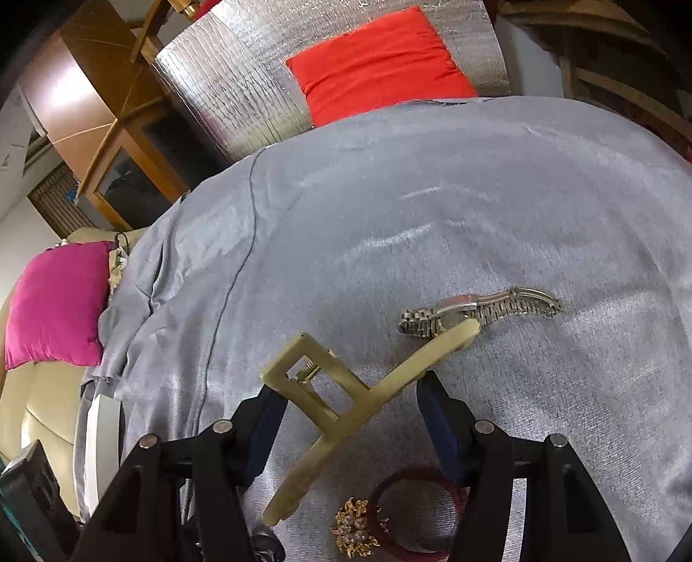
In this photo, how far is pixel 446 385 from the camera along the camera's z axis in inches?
5.28

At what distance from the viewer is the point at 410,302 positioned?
0.182 metres

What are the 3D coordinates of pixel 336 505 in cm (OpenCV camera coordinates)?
(-0.6, 12.8, 11.4)

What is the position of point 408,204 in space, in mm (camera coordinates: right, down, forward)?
(62, -77, 256)

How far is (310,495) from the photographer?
4.92 inches

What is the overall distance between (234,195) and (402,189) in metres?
0.308

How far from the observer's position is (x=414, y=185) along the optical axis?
27.5 centimetres

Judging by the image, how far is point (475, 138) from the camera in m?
0.290

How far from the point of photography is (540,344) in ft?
0.388

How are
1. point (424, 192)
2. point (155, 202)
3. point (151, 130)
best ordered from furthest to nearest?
point (155, 202) → point (151, 130) → point (424, 192)

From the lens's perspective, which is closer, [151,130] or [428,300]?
[428,300]

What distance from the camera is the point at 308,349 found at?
0.107 metres

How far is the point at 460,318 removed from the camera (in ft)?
0.498

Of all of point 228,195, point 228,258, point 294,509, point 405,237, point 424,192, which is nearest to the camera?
point 294,509

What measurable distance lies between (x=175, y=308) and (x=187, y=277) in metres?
0.093

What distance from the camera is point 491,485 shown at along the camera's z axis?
44 millimetres

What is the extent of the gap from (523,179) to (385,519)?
29.0cm

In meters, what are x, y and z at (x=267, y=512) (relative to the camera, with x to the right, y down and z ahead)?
(-0.035, 0.099, 0.080)

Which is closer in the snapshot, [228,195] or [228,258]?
[228,258]

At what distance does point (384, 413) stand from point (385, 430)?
0.034ft

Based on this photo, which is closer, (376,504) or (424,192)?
(376,504)

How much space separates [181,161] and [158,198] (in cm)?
14.6

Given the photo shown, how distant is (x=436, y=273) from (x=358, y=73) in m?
0.598
